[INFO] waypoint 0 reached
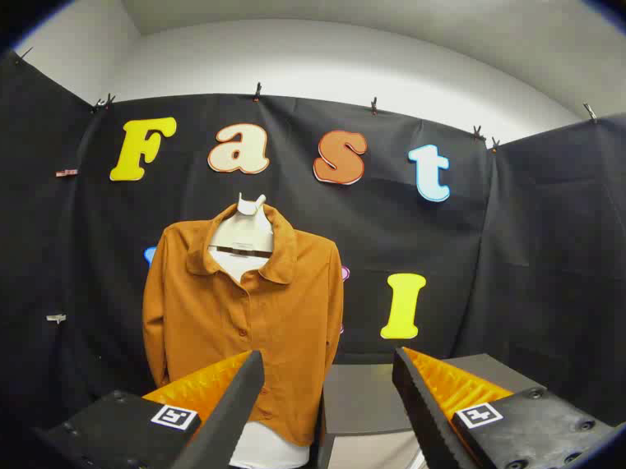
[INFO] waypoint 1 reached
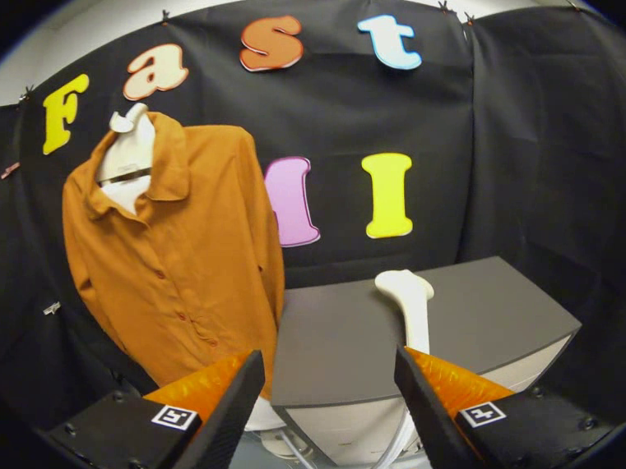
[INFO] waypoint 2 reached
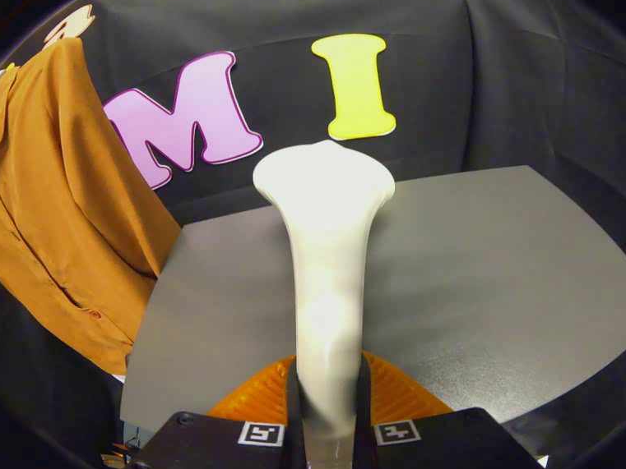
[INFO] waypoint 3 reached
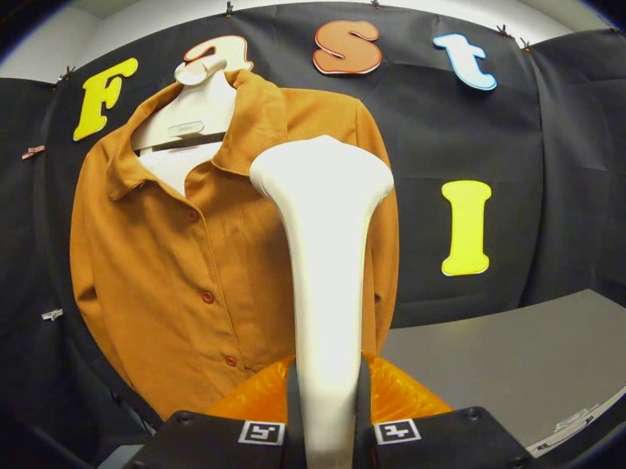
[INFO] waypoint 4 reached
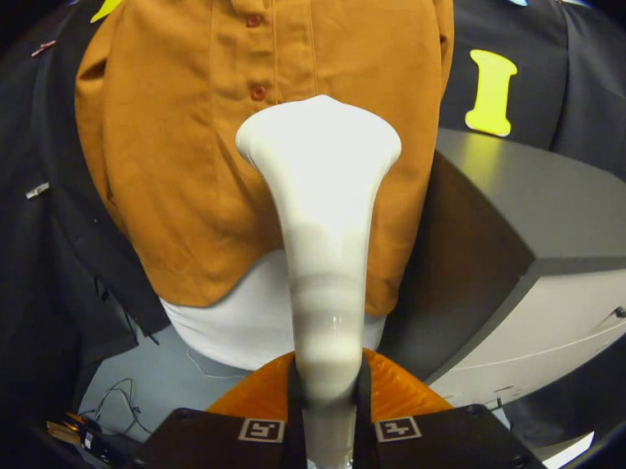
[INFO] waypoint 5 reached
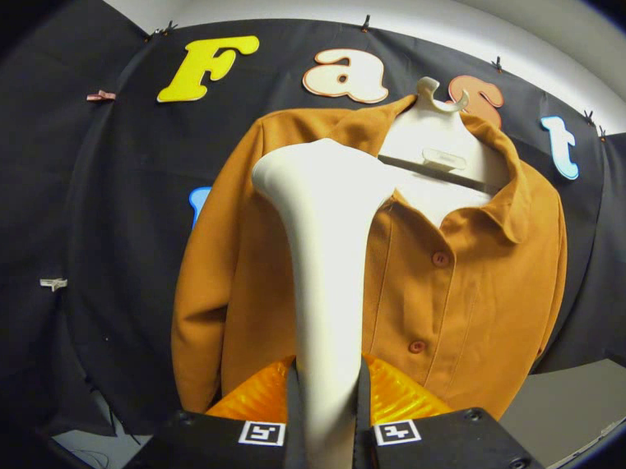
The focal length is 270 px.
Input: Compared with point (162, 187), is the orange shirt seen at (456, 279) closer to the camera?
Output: yes
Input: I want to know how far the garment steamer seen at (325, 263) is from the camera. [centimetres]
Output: 11.2
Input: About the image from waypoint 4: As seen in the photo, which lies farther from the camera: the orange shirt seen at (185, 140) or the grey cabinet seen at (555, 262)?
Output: orange shirt
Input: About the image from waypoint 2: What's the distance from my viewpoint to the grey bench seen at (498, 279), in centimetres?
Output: 17.5
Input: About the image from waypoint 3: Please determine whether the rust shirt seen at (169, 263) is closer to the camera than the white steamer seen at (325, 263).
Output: no
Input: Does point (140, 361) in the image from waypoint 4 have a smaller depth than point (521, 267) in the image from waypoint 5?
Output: no
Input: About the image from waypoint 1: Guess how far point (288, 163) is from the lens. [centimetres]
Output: 76.5
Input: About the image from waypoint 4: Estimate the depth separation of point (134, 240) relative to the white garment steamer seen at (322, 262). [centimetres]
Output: 16.1
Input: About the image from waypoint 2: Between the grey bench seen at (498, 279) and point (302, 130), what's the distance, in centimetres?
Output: 55.0
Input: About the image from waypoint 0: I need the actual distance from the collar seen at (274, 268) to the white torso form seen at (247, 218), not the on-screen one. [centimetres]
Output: 14.1
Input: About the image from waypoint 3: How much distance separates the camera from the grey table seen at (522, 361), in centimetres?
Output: 23.2
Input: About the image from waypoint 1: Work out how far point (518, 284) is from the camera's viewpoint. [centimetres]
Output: 41.0
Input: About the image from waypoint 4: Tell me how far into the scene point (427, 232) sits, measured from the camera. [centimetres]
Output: 25.3
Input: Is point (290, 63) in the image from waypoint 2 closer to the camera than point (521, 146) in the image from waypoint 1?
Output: yes
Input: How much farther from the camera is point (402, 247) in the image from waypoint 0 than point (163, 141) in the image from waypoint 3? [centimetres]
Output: 73.0
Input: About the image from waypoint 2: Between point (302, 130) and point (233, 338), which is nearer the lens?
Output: point (233, 338)
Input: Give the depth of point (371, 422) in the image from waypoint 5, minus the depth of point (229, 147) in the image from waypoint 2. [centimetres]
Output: -51.9
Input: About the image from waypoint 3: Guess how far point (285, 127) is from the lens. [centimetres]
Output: 24.4
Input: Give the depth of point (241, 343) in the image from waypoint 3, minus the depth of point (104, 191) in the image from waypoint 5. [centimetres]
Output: -35.3
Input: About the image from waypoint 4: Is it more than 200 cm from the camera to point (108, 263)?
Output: no
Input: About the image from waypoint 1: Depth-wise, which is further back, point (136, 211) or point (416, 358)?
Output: point (136, 211)
